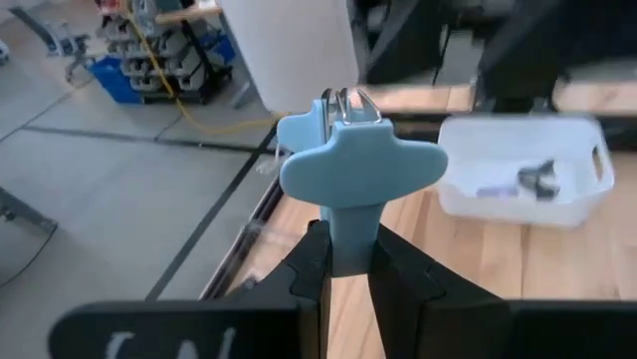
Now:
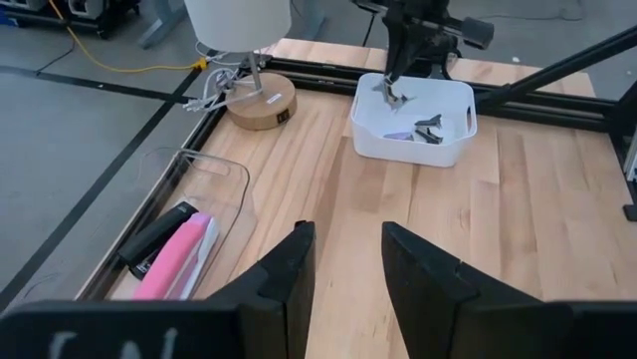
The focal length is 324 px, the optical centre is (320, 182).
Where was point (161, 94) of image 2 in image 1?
[249, 147]
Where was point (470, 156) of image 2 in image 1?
[604, 211]
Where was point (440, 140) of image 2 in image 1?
[556, 191]
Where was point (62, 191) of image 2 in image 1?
[166, 242]
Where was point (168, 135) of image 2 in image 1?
[254, 186]
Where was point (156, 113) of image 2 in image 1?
[244, 165]
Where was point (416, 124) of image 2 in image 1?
[520, 173]
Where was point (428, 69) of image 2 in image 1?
[528, 105]
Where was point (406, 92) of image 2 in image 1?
[501, 135]
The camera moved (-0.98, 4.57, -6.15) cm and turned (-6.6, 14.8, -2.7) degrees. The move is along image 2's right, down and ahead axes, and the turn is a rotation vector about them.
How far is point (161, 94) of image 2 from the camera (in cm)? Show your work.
In image 1: (249, 147)
Lens distortion: small
Without the rotation = (249, 147) rotated by (6.6, -14.8, 2.7) degrees = (154, 97)
Disparity in x = 154 - 161 = -7 px, too small to triangulate
Depth by eye ~ 207.7 cm
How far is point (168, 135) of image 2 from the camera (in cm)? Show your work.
In image 1: (254, 186)
Lens distortion: small
Without the rotation = (254, 186) rotated by (6.6, -14.8, 2.7) degrees = (160, 141)
Disparity in x = 160 - 168 = -8 px, too small to triangulate
Depth by eye ~ 185.0 cm
